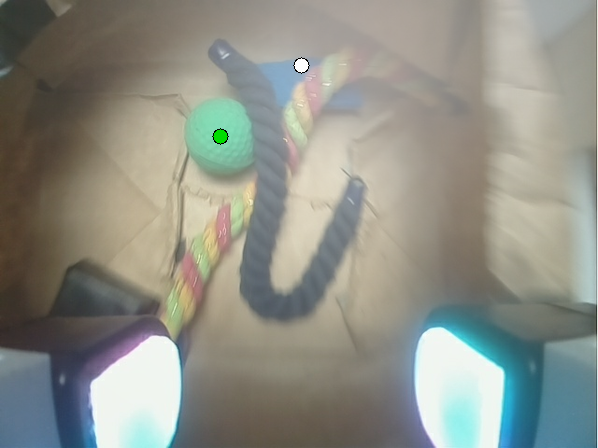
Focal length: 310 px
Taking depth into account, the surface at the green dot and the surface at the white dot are 65 millimetres apart.
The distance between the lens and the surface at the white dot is 176 millimetres.
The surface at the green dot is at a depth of 162 millimetres.
